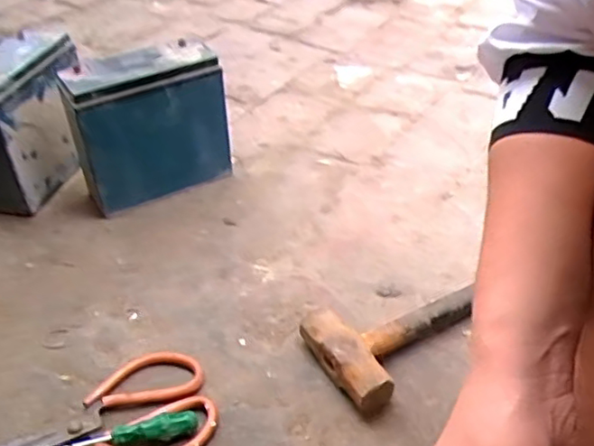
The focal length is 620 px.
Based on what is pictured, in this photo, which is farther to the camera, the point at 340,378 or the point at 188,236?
the point at 188,236

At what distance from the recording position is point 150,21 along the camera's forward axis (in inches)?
52.07

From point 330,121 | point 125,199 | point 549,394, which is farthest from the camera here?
point 330,121

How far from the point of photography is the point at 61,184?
81.3 centimetres

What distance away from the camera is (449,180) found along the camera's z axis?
2.577 ft

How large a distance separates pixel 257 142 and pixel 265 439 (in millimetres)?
482

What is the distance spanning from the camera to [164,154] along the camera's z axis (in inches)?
29.89

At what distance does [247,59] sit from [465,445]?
93.6 cm

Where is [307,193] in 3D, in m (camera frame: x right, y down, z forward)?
(0.013, -0.037, 0.781)

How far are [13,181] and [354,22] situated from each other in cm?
77.4

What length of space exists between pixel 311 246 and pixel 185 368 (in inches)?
8.27

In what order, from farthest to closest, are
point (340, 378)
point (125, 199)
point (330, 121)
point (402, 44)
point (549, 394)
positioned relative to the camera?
point (402, 44)
point (330, 121)
point (125, 199)
point (340, 378)
point (549, 394)

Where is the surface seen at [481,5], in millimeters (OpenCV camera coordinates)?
(378, -445, 1268)

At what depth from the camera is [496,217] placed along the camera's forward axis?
31.8cm

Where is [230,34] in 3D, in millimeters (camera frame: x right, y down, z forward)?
(-128, -363, 1194)

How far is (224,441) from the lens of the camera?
0.518 m

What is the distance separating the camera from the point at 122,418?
538 mm

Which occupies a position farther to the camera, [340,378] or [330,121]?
[330,121]

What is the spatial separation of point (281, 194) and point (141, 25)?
70.1cm

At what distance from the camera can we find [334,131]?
904mm

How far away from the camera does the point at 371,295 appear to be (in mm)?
646

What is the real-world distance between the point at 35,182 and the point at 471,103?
2.048 ft
